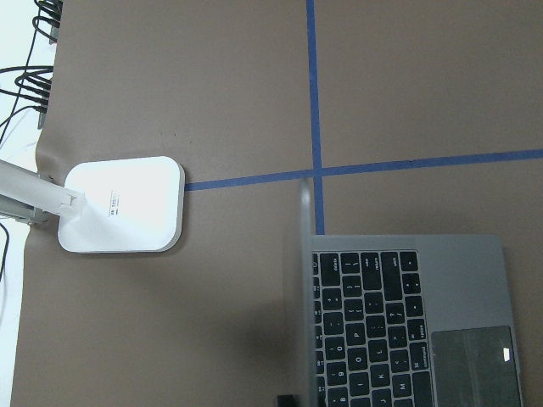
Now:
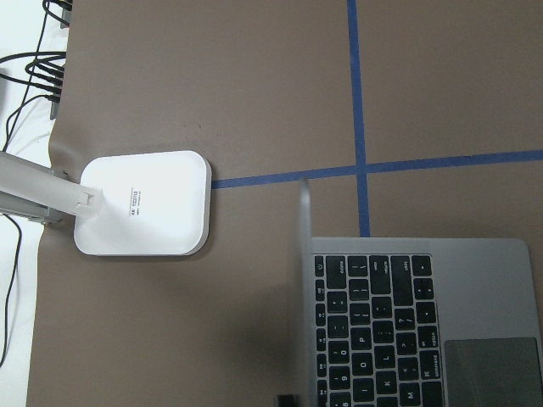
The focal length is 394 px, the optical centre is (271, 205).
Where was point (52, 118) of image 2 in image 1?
[39, 127]
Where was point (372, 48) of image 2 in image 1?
[328, 65]
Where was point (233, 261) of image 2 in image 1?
[204, 256]
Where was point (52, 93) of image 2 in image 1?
[39, 104]
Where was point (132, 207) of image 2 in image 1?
[112, 207]
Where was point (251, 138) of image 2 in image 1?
[221, 145]
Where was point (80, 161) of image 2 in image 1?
[64, 166]
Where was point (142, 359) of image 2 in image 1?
[120, 347]
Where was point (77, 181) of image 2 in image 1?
[61, 185]
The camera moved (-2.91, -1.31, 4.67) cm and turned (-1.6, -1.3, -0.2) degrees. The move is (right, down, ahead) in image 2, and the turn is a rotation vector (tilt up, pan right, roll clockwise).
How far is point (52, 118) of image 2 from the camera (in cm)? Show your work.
Same point in image 1: (39, 127)
Lens distortion: small
Corrected for the turn = (39, 127) rotated by (1.6, 1.3, 0.2) degrees = (50, 116)
Parallax in x = 50 - 52 = -2 px, too small to triangulate
Estimated depth ≈ 65.4 cm
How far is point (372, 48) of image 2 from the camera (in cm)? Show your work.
Same point in image 1: (328, 65)
Lens distortion: small
Corrected for the turn = (328, 65) rotated by (1.6, 1.3, 0.2) degrees = (338, 52)
Parallax in x = 338 - 372 = -34 px
Pixels from centre = 338 - 271 = 67 px
Depth = (focal length · move right - pixels from centre · move ahead) / parallax = (394 · (-2.91) - 67 · 4.67) / (-34) = (-1146.54 - 312.89) / (-34) = -1459.43 / (-34) = 42.9 cm
